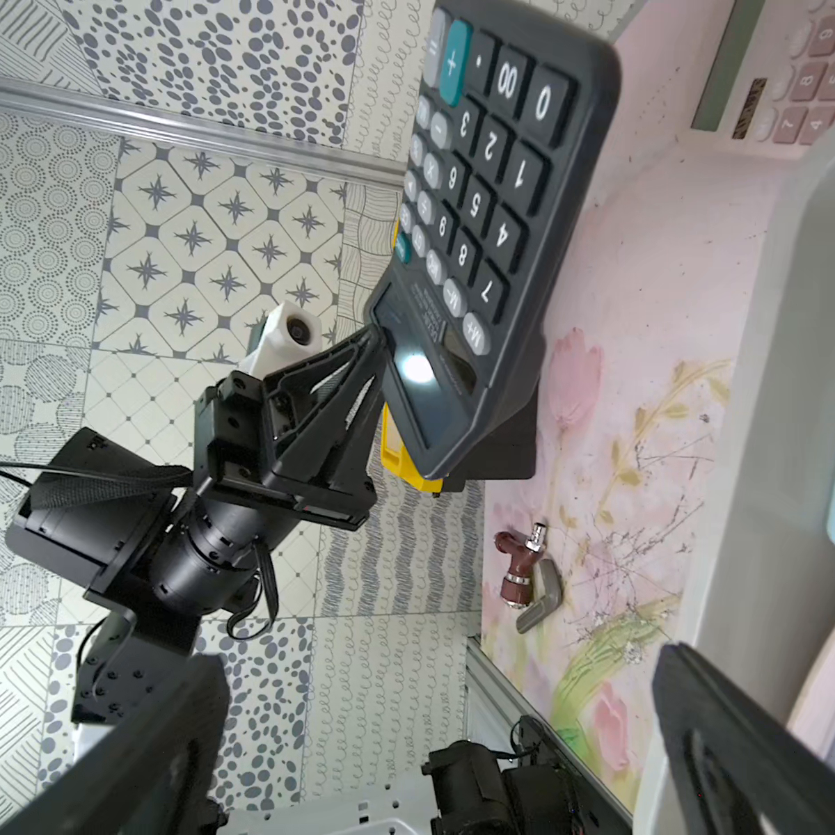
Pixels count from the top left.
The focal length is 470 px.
Is the gap between the fingertips and the black calculator smaller than 5.9 cm? Return a boolean.
false
